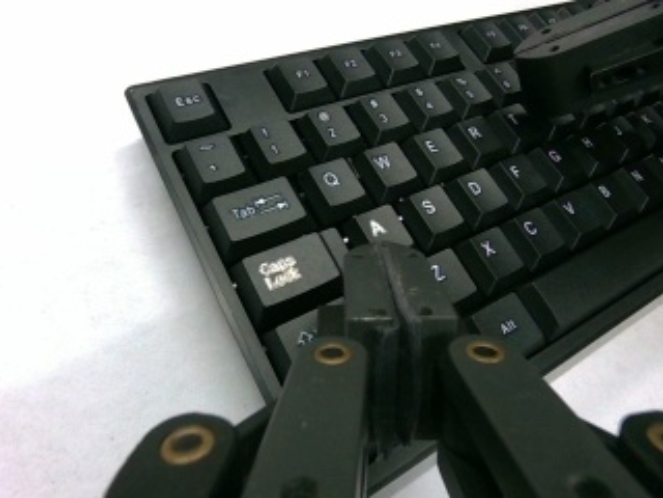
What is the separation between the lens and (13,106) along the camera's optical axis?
14.6 cm

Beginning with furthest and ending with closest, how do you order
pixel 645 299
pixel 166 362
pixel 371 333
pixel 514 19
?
pixel 514 19
pixel 645 299
pixel 166 362
pixel 371 333

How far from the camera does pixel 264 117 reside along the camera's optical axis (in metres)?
0.14

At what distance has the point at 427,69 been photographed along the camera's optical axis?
16.4cm

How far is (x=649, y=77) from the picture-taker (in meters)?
0.14

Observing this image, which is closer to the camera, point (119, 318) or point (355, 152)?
point (119, 318)

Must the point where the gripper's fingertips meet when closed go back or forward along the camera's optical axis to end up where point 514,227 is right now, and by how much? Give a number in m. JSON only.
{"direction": "forward", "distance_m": 0.023}

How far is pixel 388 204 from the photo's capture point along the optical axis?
5.32 inches

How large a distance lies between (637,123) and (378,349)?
163 millimetres

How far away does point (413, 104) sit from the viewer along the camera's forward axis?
0.15 meters

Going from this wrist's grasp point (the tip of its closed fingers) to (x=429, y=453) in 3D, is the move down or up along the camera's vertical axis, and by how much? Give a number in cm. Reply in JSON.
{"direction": "down", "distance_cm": 3.5}

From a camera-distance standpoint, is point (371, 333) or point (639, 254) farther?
point (639, 254)

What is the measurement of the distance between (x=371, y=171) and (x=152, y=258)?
0.07 metres

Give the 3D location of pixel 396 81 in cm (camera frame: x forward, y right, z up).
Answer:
(15.8, 2.3, 5.9)

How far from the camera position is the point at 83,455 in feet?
0.34

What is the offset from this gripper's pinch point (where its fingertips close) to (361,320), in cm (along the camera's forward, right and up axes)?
(-3.9, -0.8, -0.4)

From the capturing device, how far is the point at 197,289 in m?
0.13

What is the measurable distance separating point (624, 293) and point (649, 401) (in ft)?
0.12

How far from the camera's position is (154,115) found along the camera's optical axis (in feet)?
0.44

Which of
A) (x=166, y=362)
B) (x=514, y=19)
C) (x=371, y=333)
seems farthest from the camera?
(x=514, y=19)

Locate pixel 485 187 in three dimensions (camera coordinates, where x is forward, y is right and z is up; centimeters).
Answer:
(14.0, 4.9, 1.9)

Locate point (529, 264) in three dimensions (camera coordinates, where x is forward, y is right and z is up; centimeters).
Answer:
(13.4, 6.0, -0.5)

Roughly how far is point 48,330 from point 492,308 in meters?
0.12

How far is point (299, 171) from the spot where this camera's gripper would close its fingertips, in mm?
43

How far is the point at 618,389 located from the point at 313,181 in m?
0.12

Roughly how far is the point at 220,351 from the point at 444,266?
65 mm

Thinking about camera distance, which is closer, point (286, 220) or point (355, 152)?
point (286, 220)
